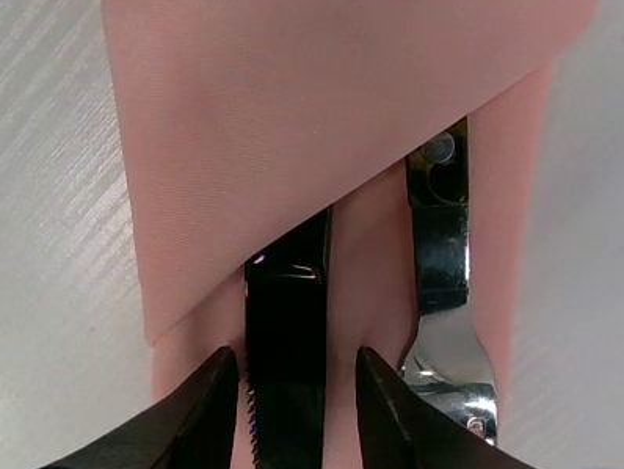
Which side of the silvery fork at (446, 355), right or left in the image, would need padding to protect it from a sideways knock against the black knife at (289, 425)?
left

If I drag the black knife at (289, 425) straight away from the silvery fork at (446, 355), which way does it move in the image, right or left?
left

